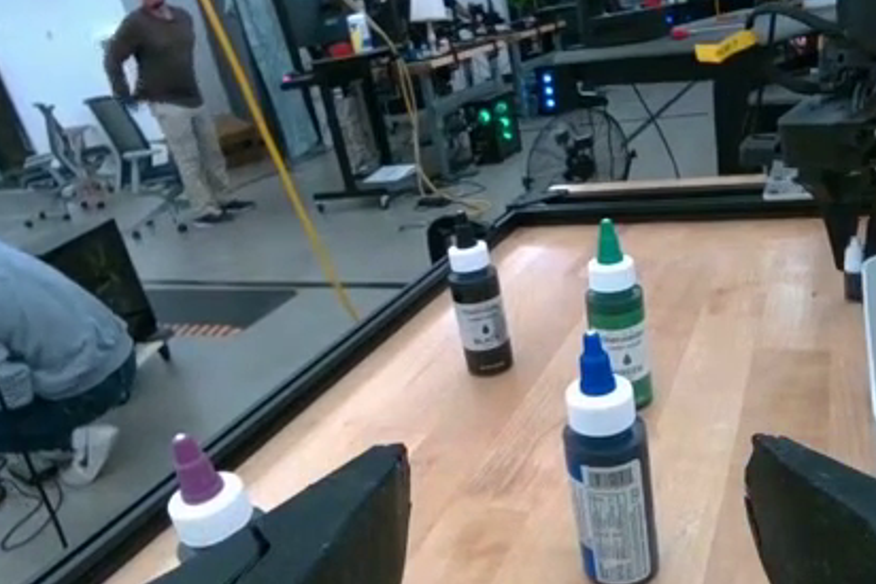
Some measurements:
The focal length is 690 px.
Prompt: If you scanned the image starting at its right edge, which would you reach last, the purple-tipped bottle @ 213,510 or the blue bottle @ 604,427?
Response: the purple-tipped bottle

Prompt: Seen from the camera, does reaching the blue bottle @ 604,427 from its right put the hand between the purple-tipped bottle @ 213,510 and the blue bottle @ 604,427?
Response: no

